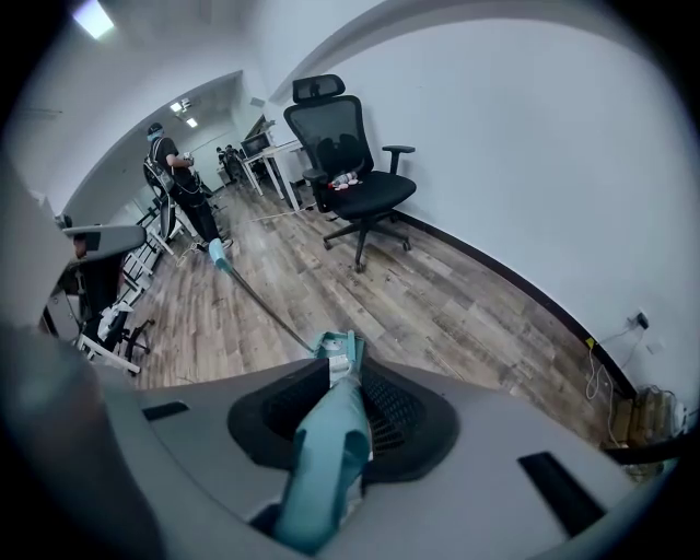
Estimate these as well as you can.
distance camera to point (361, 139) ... 954 mm
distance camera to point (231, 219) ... 2532 mm
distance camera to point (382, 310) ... 905 mm
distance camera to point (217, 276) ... 1483 mm
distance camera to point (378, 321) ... 867 mm
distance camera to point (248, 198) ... 3086 mm
